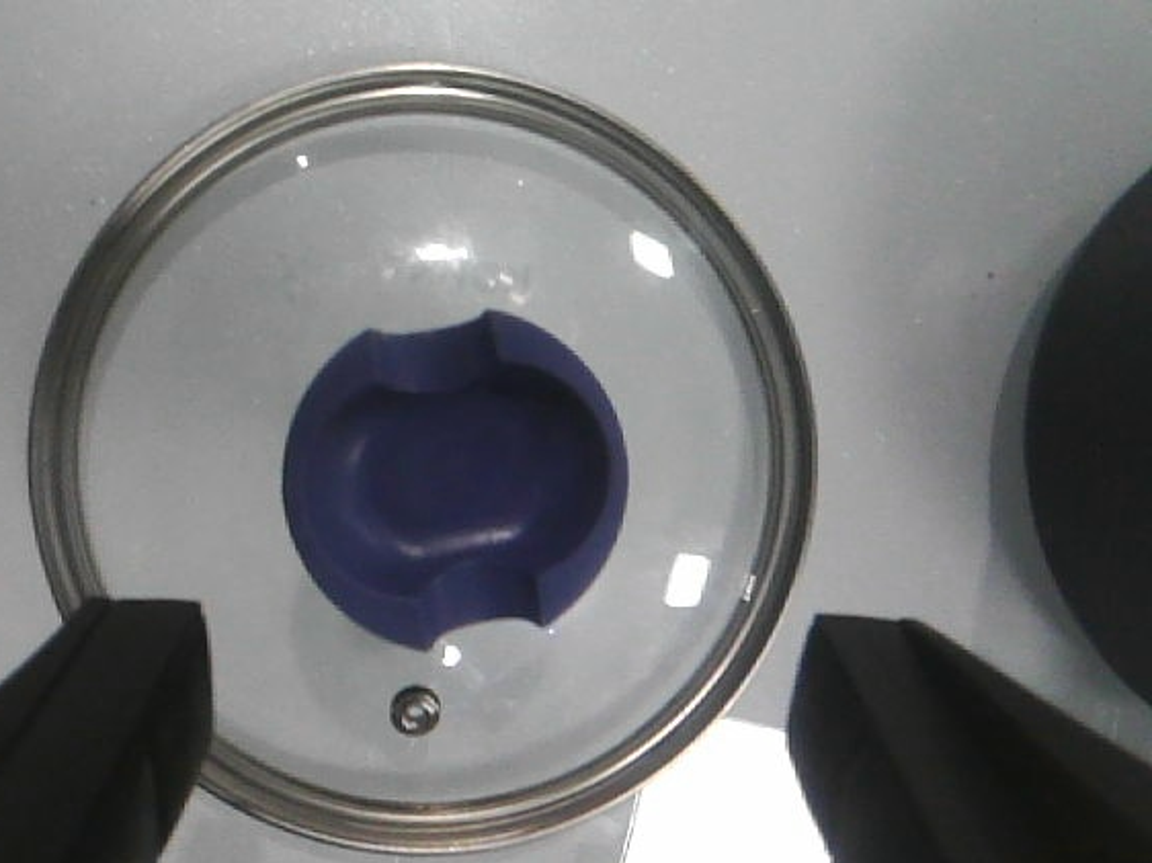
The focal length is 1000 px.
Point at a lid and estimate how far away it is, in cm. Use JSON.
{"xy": [421, 380], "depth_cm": 18.6}
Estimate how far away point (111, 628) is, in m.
0.10
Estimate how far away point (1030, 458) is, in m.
0.24
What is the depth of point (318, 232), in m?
0.23
